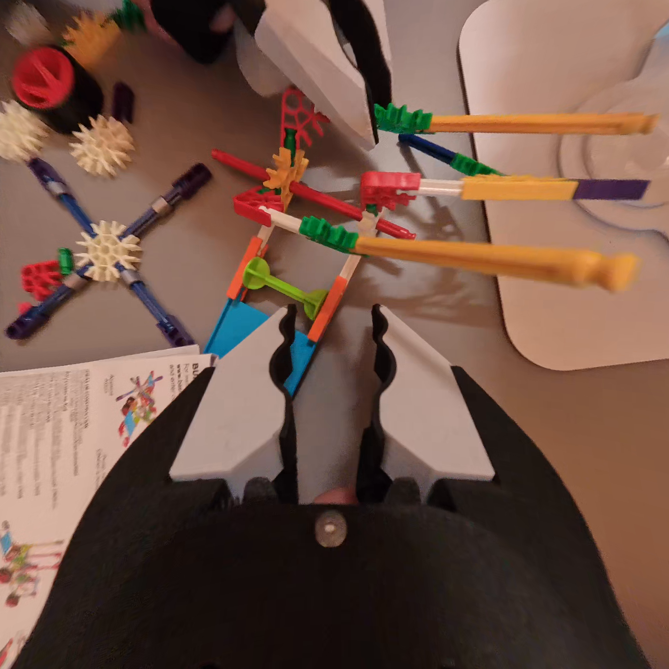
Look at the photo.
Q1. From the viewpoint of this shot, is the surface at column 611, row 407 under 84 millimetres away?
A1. No

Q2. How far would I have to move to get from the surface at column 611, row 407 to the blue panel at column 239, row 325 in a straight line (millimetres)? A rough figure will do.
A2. 217 millimetres

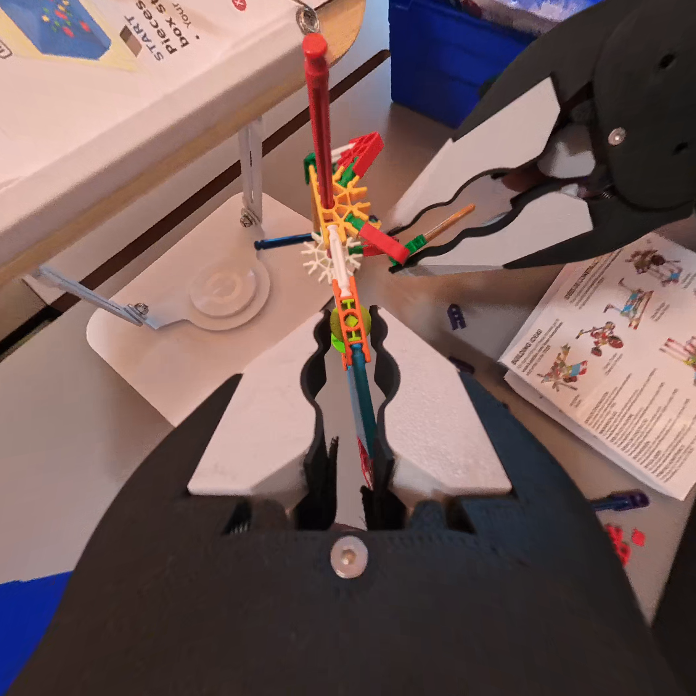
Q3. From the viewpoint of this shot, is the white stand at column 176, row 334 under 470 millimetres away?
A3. Yes

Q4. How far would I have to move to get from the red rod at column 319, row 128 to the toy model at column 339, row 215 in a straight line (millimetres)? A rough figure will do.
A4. 44 millimetres

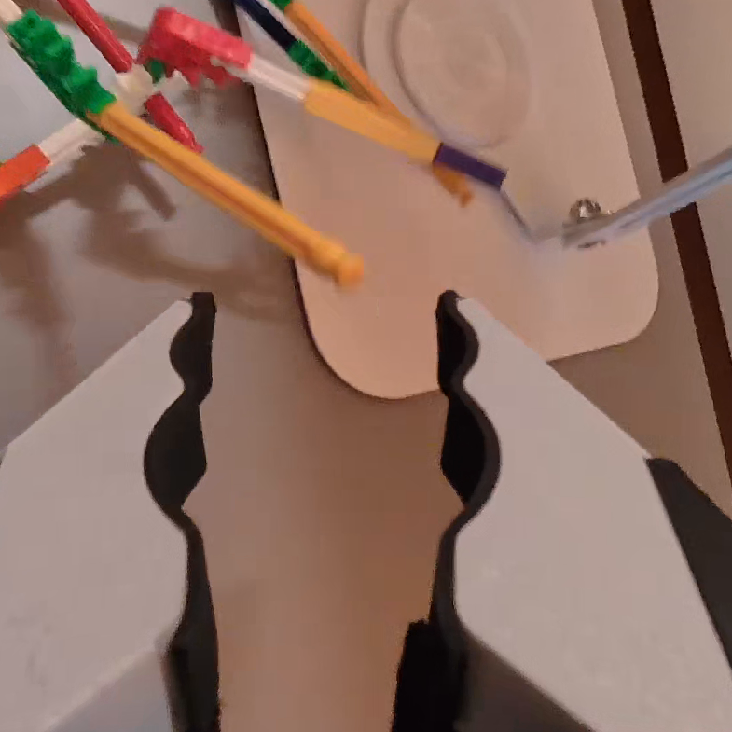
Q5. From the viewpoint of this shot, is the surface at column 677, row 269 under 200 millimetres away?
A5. No

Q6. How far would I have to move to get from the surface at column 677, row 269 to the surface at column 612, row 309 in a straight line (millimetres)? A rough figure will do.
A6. 52 millimetres

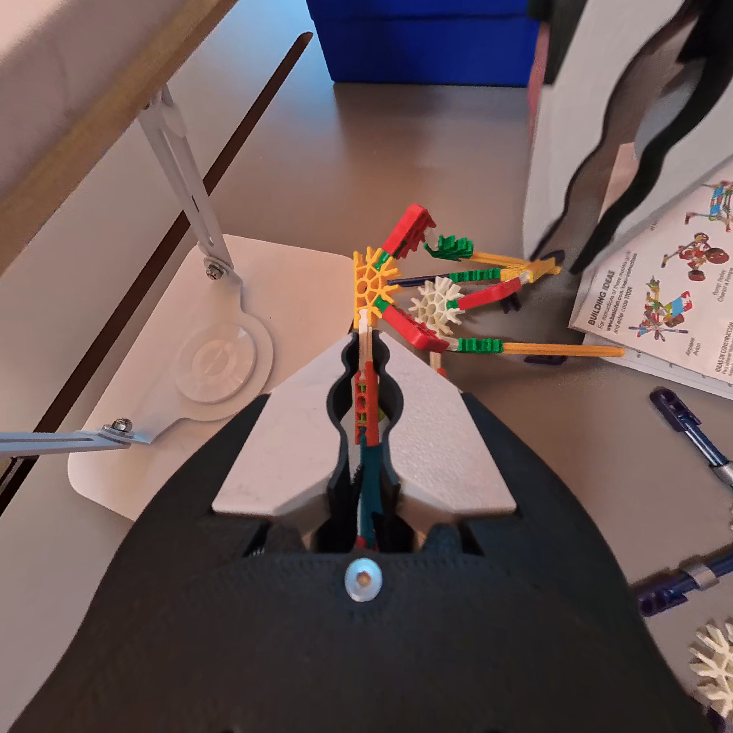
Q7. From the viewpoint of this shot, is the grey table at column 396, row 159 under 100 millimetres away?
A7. No

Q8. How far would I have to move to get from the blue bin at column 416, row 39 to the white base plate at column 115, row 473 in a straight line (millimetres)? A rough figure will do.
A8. 431 millimetres

